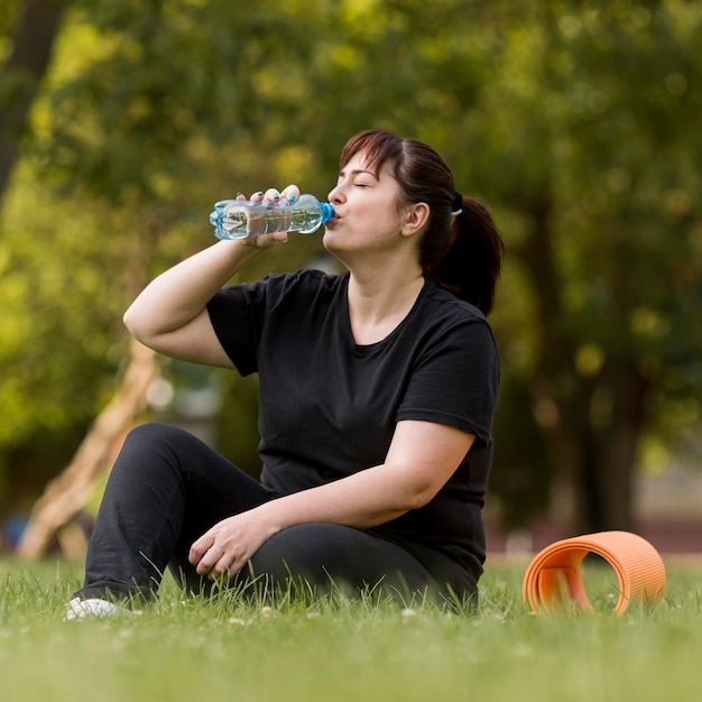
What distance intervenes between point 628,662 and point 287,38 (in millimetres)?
16316

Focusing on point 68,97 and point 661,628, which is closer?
point 661,628

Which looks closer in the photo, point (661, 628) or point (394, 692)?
point (394, 692)

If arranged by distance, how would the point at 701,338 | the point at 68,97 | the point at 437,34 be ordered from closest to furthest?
the point at 68,97, the point at 437,34, the point at 701,338

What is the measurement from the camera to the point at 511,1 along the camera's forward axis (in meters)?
27.9

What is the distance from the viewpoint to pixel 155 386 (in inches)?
1457

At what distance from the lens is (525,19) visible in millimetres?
28531

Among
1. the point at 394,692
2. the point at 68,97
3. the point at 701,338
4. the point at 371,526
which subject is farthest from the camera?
the point at 701,338

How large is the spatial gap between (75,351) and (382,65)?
1742 cm

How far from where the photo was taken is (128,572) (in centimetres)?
689

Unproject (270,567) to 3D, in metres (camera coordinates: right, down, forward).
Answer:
(-0.23, 0.63, 7.01)

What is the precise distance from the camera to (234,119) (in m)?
21.5

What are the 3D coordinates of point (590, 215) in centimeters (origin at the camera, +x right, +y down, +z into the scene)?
(362, -204, 3625)

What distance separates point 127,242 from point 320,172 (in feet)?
38.1

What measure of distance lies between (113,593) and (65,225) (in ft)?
101

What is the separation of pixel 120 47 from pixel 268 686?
17.3m

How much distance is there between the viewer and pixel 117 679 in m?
4.55

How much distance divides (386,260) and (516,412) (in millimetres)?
37360

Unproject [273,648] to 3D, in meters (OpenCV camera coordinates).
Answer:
(-0.17, 0.66, 5.33)

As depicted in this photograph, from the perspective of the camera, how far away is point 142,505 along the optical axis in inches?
283

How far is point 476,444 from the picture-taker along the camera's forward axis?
7707mm

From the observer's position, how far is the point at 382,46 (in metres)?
24.0

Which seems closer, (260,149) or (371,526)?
(371,526)
